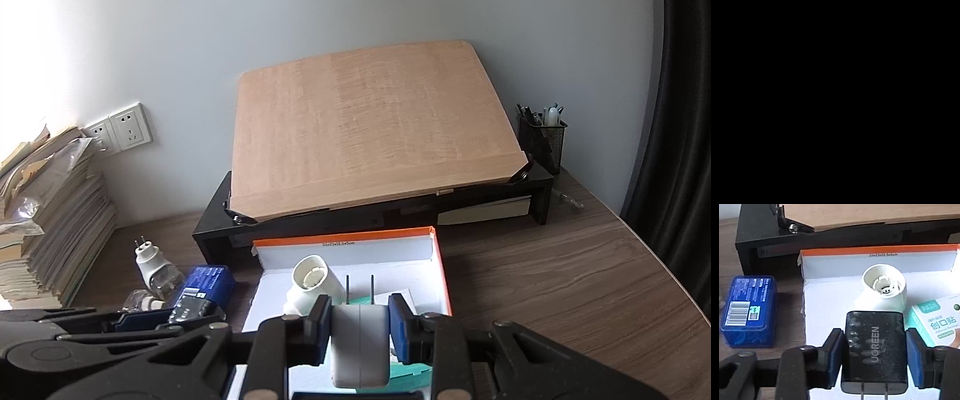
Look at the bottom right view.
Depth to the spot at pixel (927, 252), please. roughly 37.7cm
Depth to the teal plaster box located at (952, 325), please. roughly 29.3cm
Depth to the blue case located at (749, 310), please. roughly 31.2cm
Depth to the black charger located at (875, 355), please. roughly 13.8cm
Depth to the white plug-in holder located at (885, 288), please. roughly 32.6cm
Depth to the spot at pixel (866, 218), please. roughly 33.3cm
